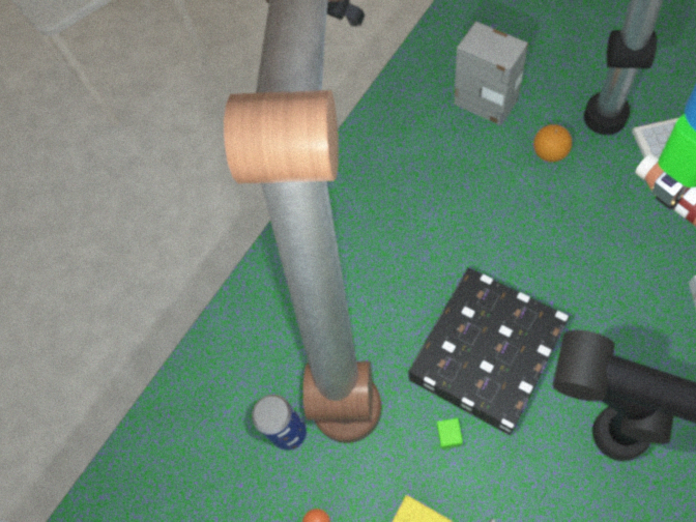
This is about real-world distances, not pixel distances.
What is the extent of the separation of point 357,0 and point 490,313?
1828mm

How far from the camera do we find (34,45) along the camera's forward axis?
2595 mm

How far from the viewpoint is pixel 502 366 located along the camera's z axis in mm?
993

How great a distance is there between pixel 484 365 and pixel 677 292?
0.345 meters

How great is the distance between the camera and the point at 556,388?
0.782 m

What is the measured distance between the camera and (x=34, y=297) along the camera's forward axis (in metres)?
2.151

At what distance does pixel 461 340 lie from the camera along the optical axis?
1.016 m

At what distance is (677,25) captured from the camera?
50.51 inches

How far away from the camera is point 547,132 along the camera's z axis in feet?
3.765

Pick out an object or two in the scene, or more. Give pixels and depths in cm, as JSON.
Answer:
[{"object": "block", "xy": [450, 434], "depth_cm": 98.1}, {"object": "can", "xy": [279, 422], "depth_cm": 91.4}, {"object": "box", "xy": [489, 73], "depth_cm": 113.0}]

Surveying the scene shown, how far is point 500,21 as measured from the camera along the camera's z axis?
4.368 feet

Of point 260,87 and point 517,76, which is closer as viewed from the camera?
point 260,87

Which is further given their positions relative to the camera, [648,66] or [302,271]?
[648,66]

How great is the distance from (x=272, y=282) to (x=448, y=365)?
330 mm

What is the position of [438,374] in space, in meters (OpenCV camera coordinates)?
(0.132, 0.165, 0.999)

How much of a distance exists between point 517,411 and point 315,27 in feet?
1.948

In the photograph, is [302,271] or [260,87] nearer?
[260,87]

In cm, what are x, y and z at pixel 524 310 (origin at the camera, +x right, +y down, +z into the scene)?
(26.6, 7.4, 102.5)
